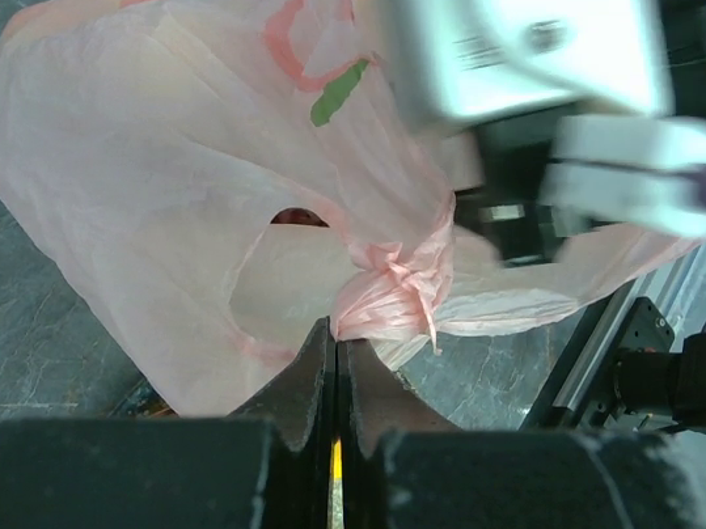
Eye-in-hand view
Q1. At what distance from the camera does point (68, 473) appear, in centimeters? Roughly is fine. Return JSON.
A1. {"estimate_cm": 3}

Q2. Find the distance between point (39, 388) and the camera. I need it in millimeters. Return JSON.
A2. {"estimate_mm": 314}

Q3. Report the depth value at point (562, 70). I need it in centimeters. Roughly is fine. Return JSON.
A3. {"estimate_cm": 9}

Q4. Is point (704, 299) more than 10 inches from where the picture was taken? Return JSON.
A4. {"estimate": true}

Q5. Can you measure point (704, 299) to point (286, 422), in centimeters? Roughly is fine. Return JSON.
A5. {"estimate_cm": 73}

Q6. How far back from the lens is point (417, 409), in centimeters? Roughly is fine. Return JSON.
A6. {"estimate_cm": 9}

